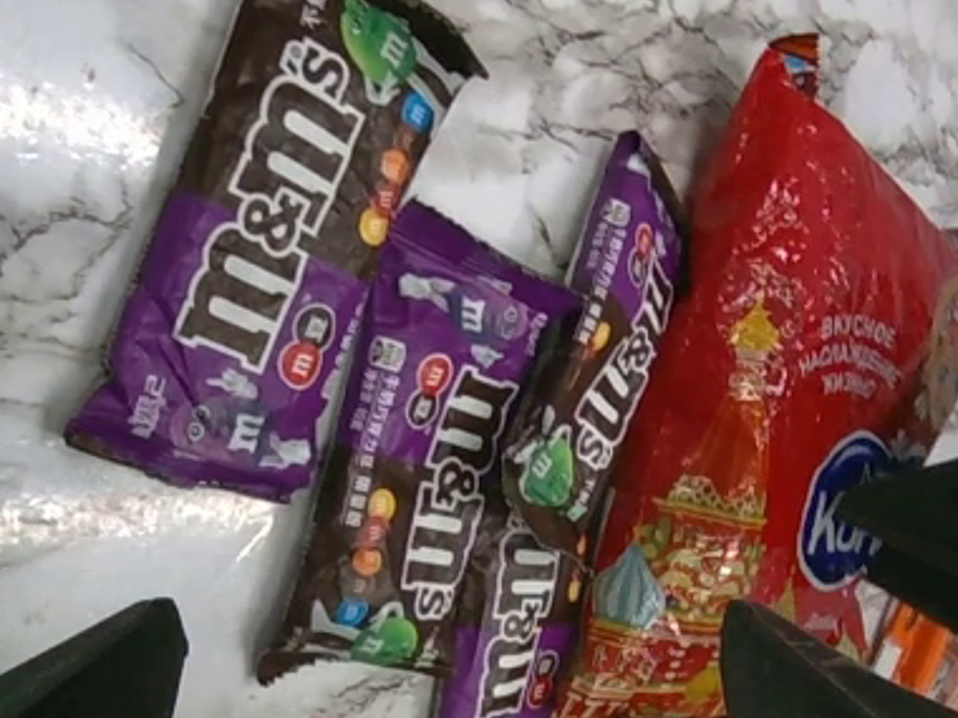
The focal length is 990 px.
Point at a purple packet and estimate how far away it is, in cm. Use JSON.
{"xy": [457, 321], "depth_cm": 26.5}
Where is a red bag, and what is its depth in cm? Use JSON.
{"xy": [810, 371], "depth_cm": 33.3}
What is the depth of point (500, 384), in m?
0.281
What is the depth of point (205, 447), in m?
0.223
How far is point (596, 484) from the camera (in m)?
0.308
